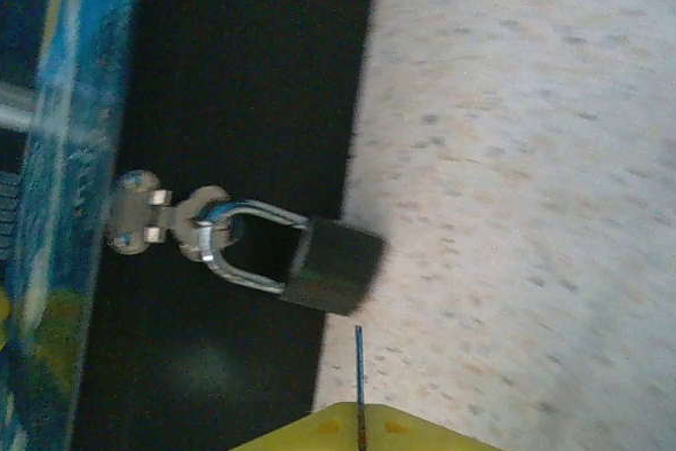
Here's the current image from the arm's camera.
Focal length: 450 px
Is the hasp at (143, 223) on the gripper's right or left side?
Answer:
left
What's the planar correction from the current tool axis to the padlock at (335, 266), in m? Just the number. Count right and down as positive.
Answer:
(-0.009, -0.004)
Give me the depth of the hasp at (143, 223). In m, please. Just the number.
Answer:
0.122
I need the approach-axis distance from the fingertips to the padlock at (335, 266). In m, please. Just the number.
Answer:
0.065
